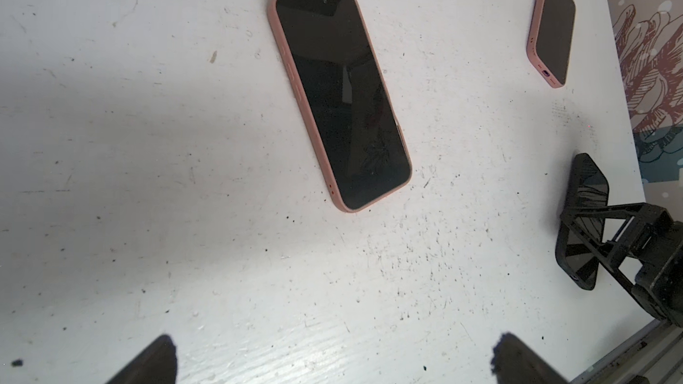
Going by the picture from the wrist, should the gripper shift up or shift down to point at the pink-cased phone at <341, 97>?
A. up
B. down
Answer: A
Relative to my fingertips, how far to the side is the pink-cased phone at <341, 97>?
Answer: right by 0.008 metres
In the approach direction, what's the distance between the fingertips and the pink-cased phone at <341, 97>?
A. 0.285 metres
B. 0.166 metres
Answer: B
